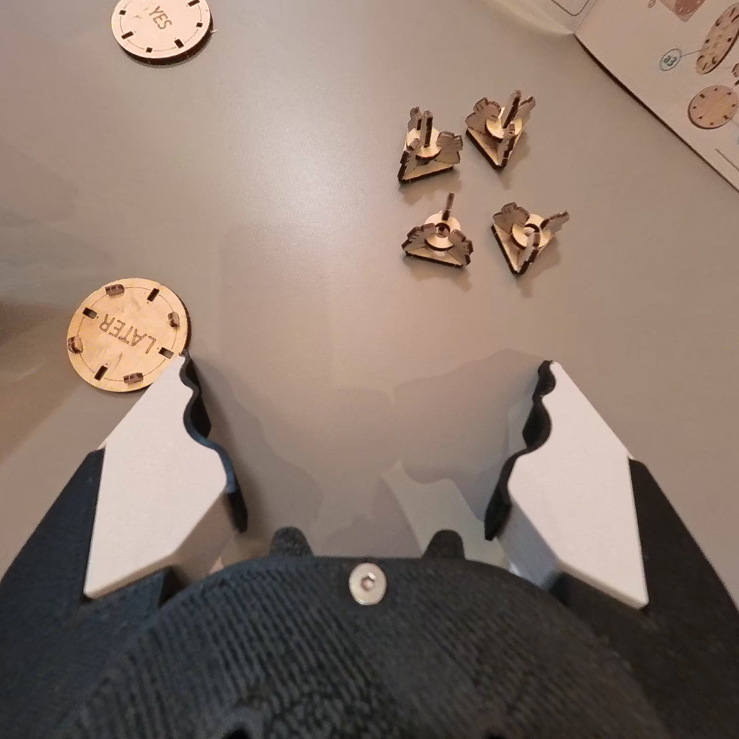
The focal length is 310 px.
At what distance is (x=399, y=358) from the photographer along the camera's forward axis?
14.2cm

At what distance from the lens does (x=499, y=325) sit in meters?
0.145

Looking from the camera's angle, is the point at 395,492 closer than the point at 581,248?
Yes

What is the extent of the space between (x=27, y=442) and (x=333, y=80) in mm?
230

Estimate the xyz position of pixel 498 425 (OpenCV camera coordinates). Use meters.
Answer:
(0.057, 0.025, 0.137)

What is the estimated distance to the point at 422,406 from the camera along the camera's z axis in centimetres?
13.8

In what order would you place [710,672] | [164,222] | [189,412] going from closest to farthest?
1. [710,672]
2. [189,412]
3. [164,222]

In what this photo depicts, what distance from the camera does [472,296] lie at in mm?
147

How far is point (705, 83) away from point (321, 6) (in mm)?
203

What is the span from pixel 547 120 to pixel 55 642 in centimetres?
25.4

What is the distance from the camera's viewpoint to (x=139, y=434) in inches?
3.24

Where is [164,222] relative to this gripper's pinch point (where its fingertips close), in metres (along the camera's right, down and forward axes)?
(-0.100, -0.058, -0.001)

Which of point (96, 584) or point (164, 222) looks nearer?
point (96, 584)

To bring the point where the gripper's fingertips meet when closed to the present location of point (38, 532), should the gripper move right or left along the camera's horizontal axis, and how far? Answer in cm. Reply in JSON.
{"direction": "left", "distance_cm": 6.4}

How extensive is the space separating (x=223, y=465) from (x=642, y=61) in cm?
26.6

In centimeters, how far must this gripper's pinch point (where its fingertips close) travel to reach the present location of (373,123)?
11.6

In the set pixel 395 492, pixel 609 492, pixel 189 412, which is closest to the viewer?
pixel 609 492

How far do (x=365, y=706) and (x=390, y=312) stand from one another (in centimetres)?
12.8

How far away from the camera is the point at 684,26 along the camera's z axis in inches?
5.70

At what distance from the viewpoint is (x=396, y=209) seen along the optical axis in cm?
15.5

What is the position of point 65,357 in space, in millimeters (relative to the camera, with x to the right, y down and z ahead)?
(-137, -5, 140)

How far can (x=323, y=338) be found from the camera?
0.143 metres

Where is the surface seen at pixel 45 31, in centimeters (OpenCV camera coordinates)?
(-17.8, -18.6, 17.1)

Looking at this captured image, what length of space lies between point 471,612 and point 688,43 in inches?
10.02

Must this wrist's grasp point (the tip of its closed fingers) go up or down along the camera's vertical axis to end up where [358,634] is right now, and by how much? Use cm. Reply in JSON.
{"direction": "down", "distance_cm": 5.2}

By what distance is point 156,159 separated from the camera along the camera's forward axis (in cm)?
15.8
